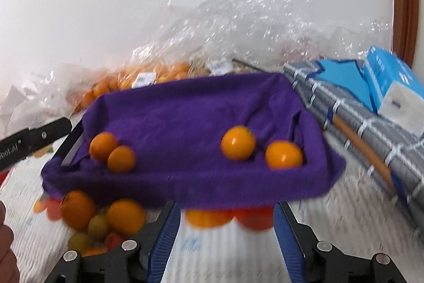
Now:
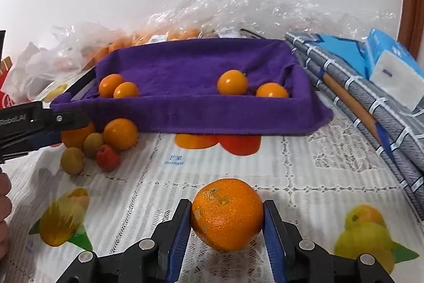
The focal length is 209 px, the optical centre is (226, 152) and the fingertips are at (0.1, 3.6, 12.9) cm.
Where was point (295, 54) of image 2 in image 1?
[296, 89]
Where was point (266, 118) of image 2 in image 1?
[282, 189]
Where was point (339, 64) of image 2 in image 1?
[349, 104]
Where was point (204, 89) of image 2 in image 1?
[206, 146]
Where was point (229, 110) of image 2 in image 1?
[242, 187]
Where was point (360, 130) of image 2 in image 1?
[374, 178]
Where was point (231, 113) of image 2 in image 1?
[245, 189]
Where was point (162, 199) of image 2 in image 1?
out of view
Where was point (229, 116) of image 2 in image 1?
[243, 192]
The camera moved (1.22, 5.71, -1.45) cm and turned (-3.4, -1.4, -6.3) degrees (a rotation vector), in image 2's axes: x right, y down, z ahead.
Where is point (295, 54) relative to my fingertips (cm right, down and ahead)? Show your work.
In image 1: (296, 89)
Lens distortion: too large to triangulate
Depth by eye ≈ 28.8 cm
Right of the camera ≈ 10.7 cm
Down from the camera ≈ -15.3 cm
Offset = (right, down, depth) - fingertips = (10.7, -15.3, 28.8) - (0.1, 3.6, 12.9) = (10.6, -18.9, 15.9) cm
If I closed now, would that point be between the fingertips? no
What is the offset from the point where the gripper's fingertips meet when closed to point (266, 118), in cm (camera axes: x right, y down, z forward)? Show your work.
In image 1: (282, 189)
Lens distortion: small
Without the rotation = (282, 189) rotated by (3.4, 1.4, 6.3) degrees = (283, 183)
Parallax in y = 183 - 118 = 65 px
Pixels from centre = 183 - 152 = 31 px
Depth = (focal length · move down - pixels from centre · move ahead) / parallax = (209 · 5.71 - 31 · (-1.45)) / 65 = (1193.39 - (-44.95)) / 65 = 1238.34 / 65 = 19.1 cm
Right of the camera = (x - centre x) · depth / focal length = (266 - 226) · 19.1 / 209 = 3.7 cm
Down from the camera = (y - centre y) · depth / focal length = (118 - 152) · 19.1 / 209 = -3.1 cm
Offset = (right, down, depth) - fingertips = (3.7, -3.1, 19.1) - (0.1, 3.6, 12.9) = (3.6, -6.7, 6.2) cm
If I closed now, would that point be between the fingertips? no
